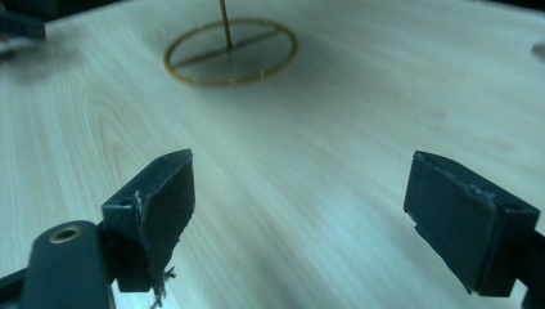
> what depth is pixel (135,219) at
roughly 0.063 meters
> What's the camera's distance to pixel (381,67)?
roughly 0.288 meters
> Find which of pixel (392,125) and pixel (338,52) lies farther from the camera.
pixel (338,52)
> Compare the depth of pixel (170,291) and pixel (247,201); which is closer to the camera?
pixel (170,291)
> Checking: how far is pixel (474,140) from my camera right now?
roughly 0.209 meters
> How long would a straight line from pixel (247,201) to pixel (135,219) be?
roughly 0.128 meters
